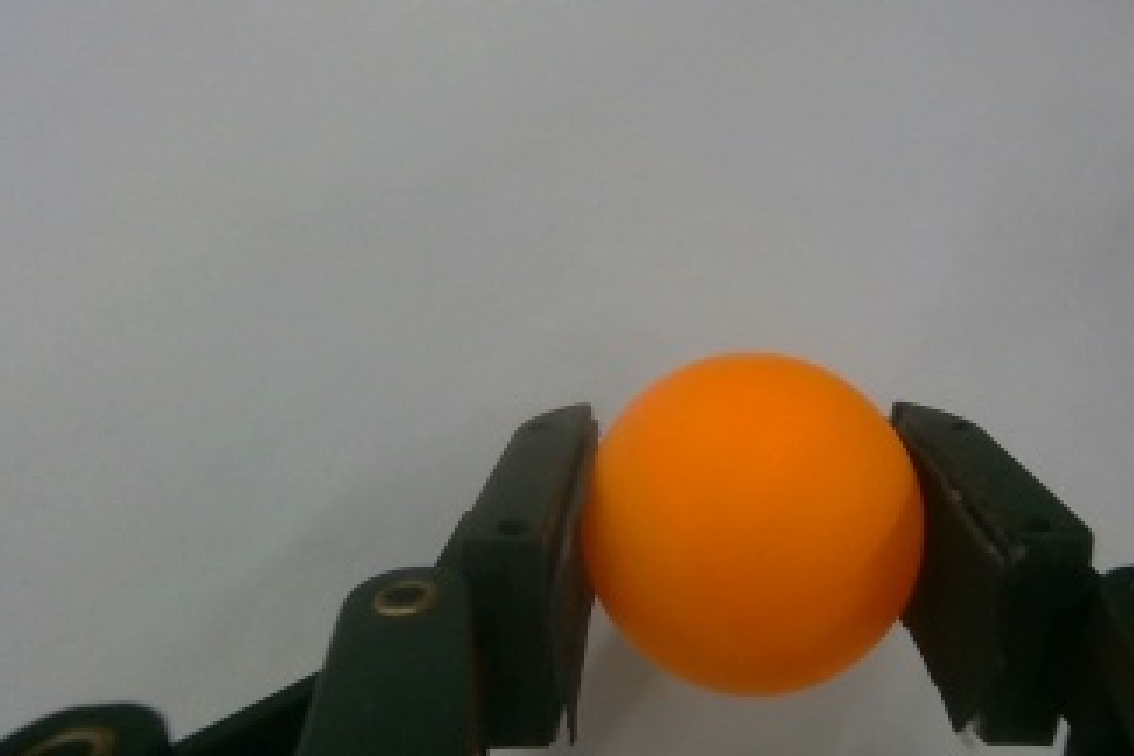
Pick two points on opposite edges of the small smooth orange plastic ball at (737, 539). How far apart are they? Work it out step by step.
True size: about 3.6 cm
Endpoints: (635, 642), (870, 407)
Size in the image = sqrt((870 - 635)^2 + (642 - 407)^2) = 332 px
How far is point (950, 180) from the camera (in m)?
0.20
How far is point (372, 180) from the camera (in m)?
0.17
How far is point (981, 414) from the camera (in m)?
0.17
